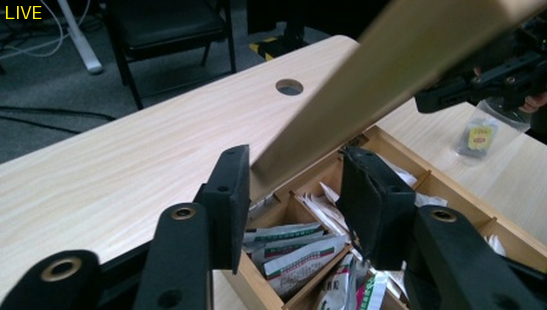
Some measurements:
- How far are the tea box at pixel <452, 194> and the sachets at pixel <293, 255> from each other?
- It comes to 18.7 centimetres.
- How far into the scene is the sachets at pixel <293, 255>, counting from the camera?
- 21.2 centimetres, roughly.
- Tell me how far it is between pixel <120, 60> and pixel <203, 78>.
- roughly 51.1 centimetres
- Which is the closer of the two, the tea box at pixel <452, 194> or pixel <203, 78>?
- It's the tea box at pixel <452, 194>.
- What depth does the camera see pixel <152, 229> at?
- Looks like 30.4 centimetres.
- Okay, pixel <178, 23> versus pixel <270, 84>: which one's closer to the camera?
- pixel <270, 84>
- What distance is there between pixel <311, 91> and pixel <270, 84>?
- Best guess: 7.4 centimetres.
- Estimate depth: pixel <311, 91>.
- I'd say 49.5 centimetres.
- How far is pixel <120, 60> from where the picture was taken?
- I'd say 100.0 centimetres.
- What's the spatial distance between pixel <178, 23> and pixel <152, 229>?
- Around 94.4 centimetres.
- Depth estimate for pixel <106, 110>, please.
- I'd estimate 129.3 centimetres.
